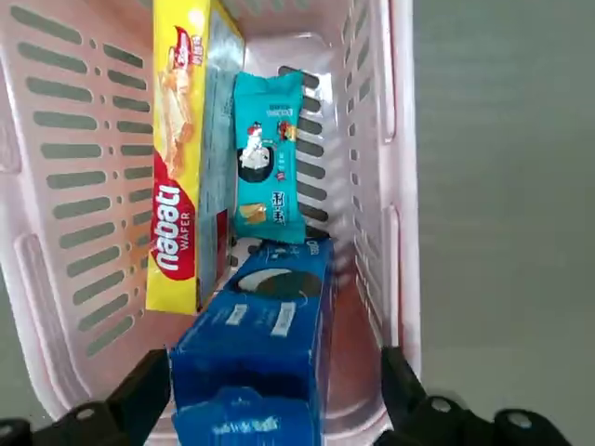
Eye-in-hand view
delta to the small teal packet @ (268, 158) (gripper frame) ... 0.6 inches to the left, then 3.5 inches up, then 4.9 inches forward
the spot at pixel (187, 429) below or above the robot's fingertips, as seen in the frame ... Below
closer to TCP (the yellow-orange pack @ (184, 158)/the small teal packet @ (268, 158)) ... The yellow-orange pack
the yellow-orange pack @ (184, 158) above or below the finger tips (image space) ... Above
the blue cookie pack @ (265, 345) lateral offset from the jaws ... 0.2 inches to the left
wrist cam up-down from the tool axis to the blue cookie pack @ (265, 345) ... 0.3 inches up
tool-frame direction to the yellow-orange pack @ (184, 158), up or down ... Up
